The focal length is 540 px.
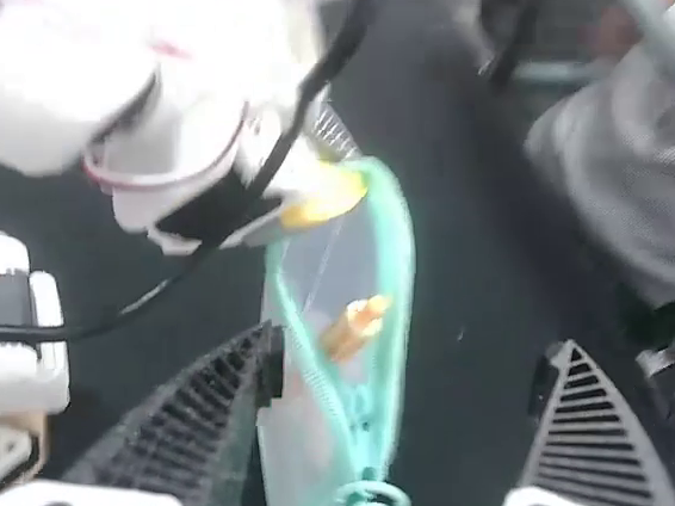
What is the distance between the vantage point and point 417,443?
0.403 meters

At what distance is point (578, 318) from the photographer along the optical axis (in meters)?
0.528

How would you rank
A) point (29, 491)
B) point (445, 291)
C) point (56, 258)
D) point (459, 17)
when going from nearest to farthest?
point (29, 491) < point (56, 258) < point (445, 291) < point (459, 17)

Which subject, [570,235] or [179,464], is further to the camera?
[570,235]

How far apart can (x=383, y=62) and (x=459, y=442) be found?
0.403 metres

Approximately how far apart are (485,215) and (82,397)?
39.5 cm

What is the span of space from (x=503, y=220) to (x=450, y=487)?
271 mm

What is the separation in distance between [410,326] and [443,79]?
1.061ft

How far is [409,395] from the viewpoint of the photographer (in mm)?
419

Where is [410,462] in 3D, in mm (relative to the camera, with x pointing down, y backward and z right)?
(150, -394, 53)

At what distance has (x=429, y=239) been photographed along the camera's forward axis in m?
0.503

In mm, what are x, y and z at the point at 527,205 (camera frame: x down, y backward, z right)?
(-50, -579, 201)

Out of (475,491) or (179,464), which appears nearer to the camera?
(179,464)

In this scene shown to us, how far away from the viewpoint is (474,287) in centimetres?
49.6

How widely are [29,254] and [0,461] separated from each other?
0.138m

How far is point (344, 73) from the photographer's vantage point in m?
0.569

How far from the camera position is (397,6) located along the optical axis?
66.5 centimetres

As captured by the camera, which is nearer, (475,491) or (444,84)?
(475,491)

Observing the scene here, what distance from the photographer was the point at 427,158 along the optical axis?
0.556 meters

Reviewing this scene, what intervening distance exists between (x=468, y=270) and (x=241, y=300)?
0.716 ft

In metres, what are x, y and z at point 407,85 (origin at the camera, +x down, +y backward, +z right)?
(-0.186, -0.600, 0.077)

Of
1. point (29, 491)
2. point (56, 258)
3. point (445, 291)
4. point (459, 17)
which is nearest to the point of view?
point (29, 491)

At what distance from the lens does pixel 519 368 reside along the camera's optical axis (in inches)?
18.61
